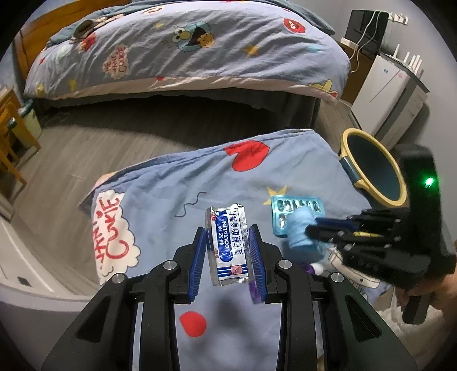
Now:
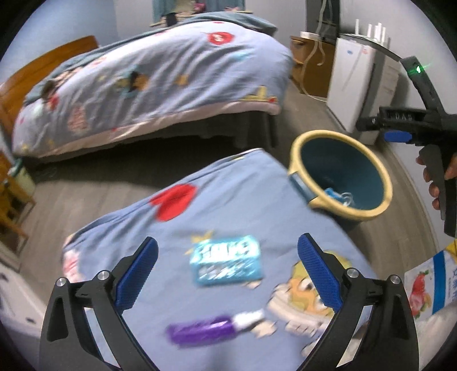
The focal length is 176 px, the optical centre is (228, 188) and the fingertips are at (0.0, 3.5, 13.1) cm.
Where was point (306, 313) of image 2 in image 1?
[358, 272]
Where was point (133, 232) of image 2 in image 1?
[206, 176]
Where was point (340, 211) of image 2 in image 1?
[376, 195]
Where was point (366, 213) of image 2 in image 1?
[391, 201]
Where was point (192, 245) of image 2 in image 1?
[269, 197]
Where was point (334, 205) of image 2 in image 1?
[372, 189]
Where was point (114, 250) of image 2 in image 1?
[180, 192]
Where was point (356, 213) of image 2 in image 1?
[386, 199]
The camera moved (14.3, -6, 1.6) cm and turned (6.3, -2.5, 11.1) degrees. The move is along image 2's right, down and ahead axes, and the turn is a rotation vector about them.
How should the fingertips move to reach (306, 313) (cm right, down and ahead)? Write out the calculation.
In image 1: (358, 272)
Lens distortion: too large to triangulate
Depth ≈ 18.5 cm
Right of the camera ≈ 11.1 cm
Down from the camera ≈ 17.7 cm
From the fingertips = (right, down, depth) - fingertips = (11.1, 17.7, 18.5) - (0.0, 3.5, 13.1) = (11.1, 14.2, 5.4) cm
Between the fingers? no
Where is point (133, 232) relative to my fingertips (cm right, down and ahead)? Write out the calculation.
In image 1: (206, 176)
Lens distortion: too large to triangulate
Depth ≈ 27.1 cm
Right of the camera ≈ -16.8 cm
Down from the camera ≈ 7.7 cm
From the fingertips = (right, down, depth) - fingertips = (-16.8, 7.7, 27.1) - (0.0, 3.5, 13.1) = (-16.8, 4.2, 14.0) cm
Between the fingers? no
